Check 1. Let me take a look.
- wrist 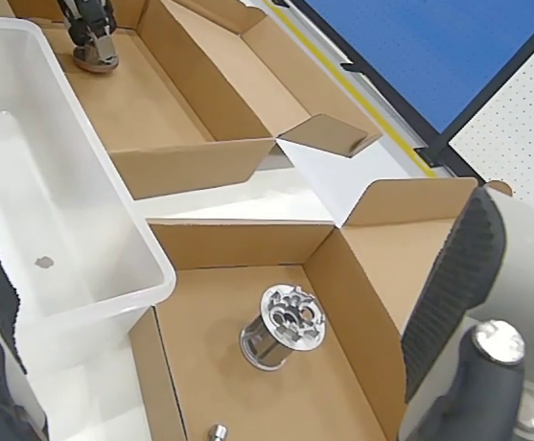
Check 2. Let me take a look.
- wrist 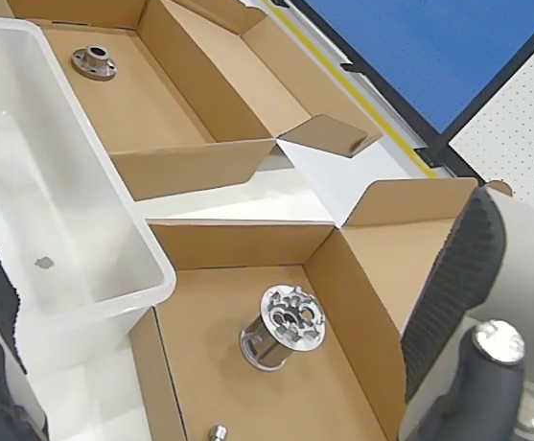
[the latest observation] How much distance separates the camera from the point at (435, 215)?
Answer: 0.491 m
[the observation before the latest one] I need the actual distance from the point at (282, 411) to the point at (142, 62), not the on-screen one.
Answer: 0.467 m
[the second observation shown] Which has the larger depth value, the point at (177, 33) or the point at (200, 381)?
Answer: The point at (177, 33)
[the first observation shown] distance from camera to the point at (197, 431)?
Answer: 0.330 m
